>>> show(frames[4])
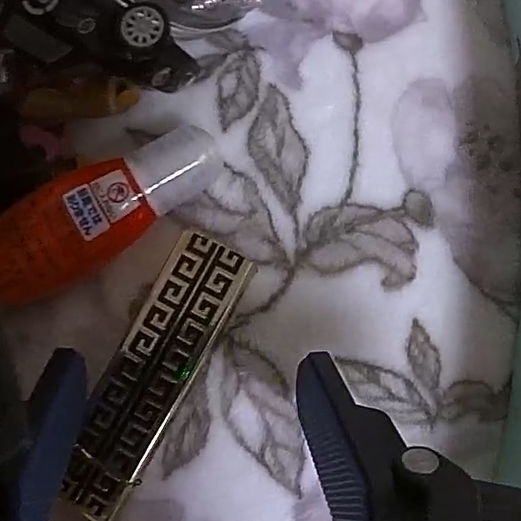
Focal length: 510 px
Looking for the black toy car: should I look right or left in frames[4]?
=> left
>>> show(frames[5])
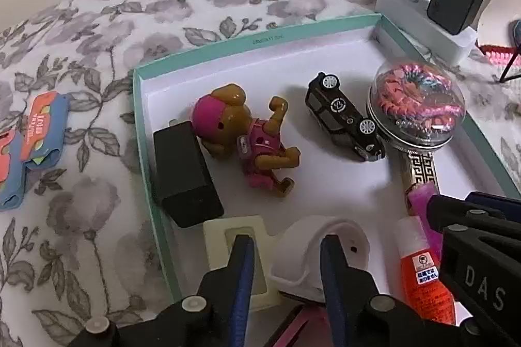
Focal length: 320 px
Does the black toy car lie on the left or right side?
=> right
